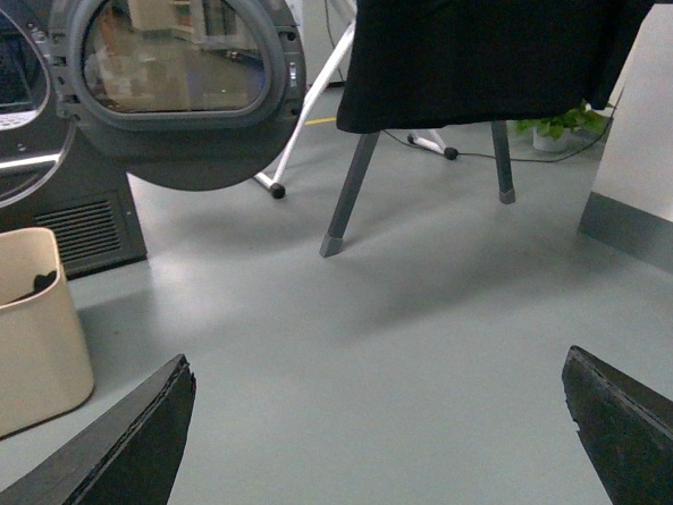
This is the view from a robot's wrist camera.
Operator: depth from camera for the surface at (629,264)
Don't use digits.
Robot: one hundred eighteen centimetres
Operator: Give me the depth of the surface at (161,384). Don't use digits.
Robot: nine centimetres
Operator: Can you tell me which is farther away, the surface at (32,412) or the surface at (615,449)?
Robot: the surface at (32,412)
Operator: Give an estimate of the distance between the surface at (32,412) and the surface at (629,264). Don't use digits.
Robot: one hundred thirty-six centimetres
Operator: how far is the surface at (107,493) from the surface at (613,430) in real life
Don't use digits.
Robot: nine centimetres
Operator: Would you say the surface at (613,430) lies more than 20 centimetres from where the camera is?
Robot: no
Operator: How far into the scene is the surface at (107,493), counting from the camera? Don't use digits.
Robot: seven centimetres
